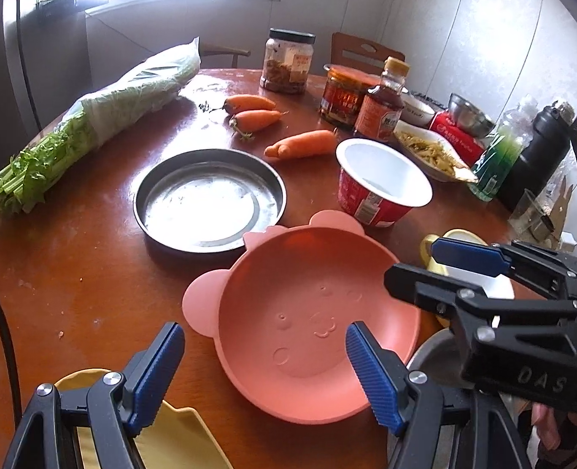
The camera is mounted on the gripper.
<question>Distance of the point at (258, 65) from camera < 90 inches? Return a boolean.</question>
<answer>true</answer>
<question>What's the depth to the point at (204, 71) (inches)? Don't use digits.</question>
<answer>twenty-one inches</answer>
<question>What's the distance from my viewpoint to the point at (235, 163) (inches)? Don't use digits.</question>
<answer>eleven inches</answer>
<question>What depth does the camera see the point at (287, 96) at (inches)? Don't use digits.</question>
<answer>nineteen inches</answer>
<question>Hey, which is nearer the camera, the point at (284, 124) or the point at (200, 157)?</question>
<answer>the point at (200, 157)</answer>
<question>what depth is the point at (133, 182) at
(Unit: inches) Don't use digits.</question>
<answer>nine inches</answer>
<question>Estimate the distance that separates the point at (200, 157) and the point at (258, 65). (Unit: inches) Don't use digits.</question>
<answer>forty-six inches</answer>
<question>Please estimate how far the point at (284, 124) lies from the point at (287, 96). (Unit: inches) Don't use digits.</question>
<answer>six inches</answer>
